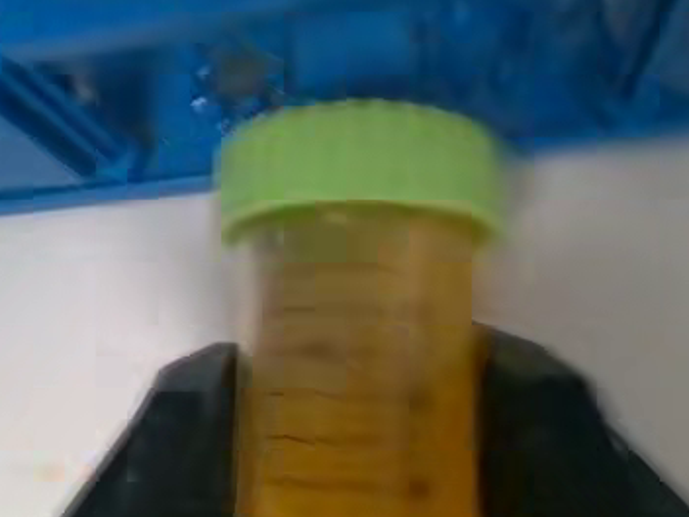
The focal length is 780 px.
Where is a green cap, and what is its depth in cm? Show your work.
Pixel: (351, 151)
Edge pixels: (219, 172), (501, 165)
Size in the image = sqrt((501 - 219)^2 + (172 - 165)^2) = 282 px
True size: about 3.3 cm
Distance = focal length * true size / size in the image = 780 * 3.3 / 282 = 9.1 cm
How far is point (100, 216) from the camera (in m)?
0.12
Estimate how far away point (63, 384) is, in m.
0.12
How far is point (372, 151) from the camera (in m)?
0.08
